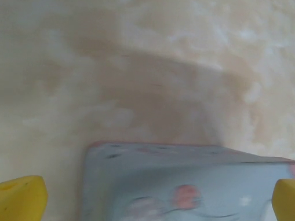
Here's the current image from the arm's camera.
Need depth of the pastel-blue tin box at (196, 196) from the camera. Answer in meters. Digits only.
Answer: 0.099
Need depth of the point at (69, 27) from the camera. Answer in meters. Digits only.
Answer: 0.147
Need depth of the point at (270, 130) from the camera. Answer in meters. Digits only.
Answer: 0.226
Need depth of the point at (207, 32) from the camera. Answer in meters. Digits only.
Answer: 0.191
